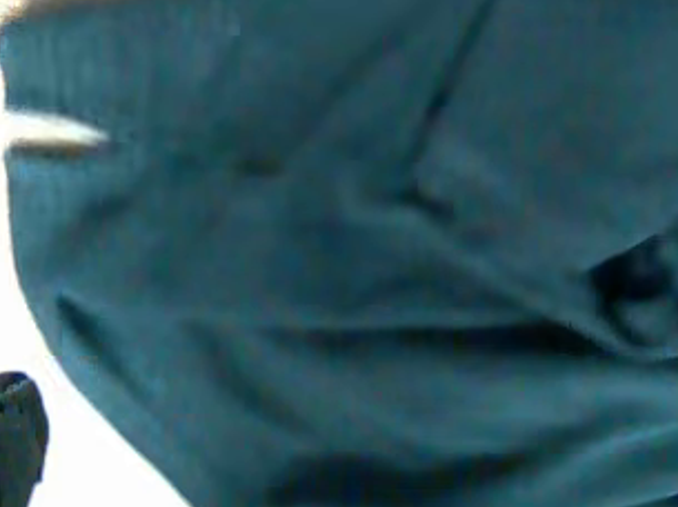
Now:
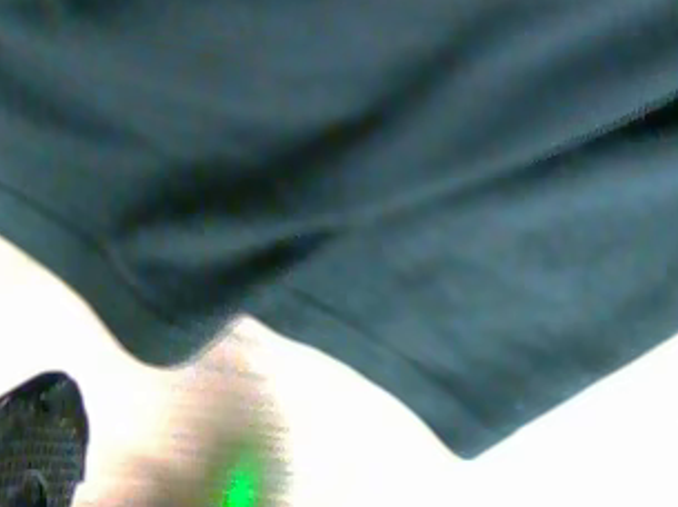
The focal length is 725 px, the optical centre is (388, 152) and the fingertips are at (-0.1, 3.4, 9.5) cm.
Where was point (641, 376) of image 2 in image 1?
out of view
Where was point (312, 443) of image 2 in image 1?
out of view
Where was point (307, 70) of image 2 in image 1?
[474, 418]
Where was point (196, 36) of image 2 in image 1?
[397, 379]
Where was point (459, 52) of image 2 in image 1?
[591, 432]
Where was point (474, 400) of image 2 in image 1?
out of view
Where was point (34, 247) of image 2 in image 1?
[195, 498]
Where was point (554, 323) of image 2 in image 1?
out of view
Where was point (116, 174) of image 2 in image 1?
[284, 452]
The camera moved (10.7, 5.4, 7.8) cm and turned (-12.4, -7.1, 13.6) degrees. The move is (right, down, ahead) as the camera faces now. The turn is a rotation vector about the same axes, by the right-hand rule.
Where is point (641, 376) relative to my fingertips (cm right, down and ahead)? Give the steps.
Same point in image 1: out of view, so can't triangulate
Depth by eye ≈ 25.4 cm
Right of the camera = (x - centre x) × depth / focal length = (641 - 388) × 25.4 / 725 = 8.9 cm
Down from the camera = (y - centre y) × depth / focal length = (376 - 152) × 25.4 / 725 = 7.8 cm
From the fingertips = (right, down, depth) - fingertips = (8.9, 7.8, 25.4) - (-0.1, 3.4, 9.5) = (9.0, 4.4, 15.9) cm
Is that point where the fingertips would close? no
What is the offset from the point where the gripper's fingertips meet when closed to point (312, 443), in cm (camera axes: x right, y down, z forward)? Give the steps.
Same point in image 1: out of view, so can't triangulate
Depth by eye ≈ 27.9 cm
Right of the camera = (x - centre x) × depth / focal length = (312 - 388) × 27.9 / 725 = -2.9 cm
Down from the camera = (y - centre y) × depth / focal length = (443 - 152) × 27.9 / 725 = 11.2 cm
From the fingertips = (right, down, depth) - fingertips = (-2.9, 11.2, 27.9) - (-0.1, 3.4, 9.5) = (-2.8, 7.8, 18.4) cm
Is that point where the fingertips would close? no
